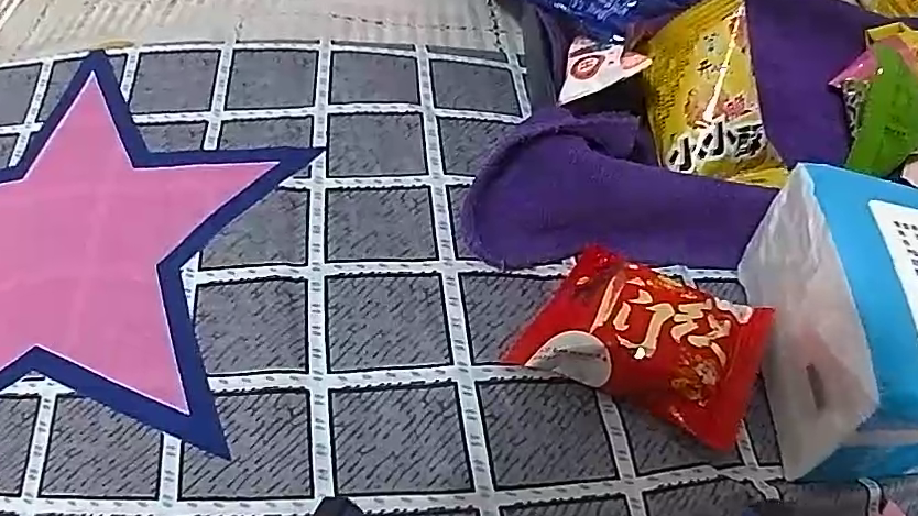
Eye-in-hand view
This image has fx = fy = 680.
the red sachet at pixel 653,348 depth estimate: 7.5 in
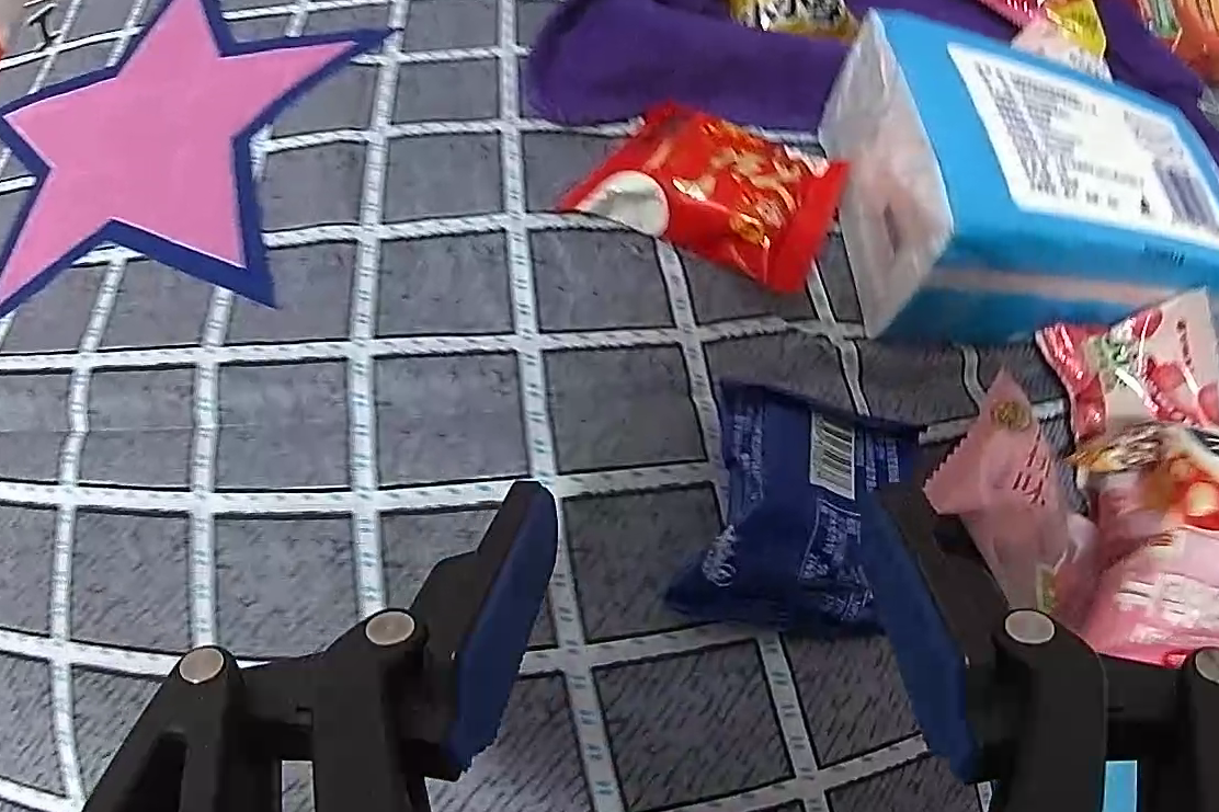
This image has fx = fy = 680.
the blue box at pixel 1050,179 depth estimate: 6.5 in
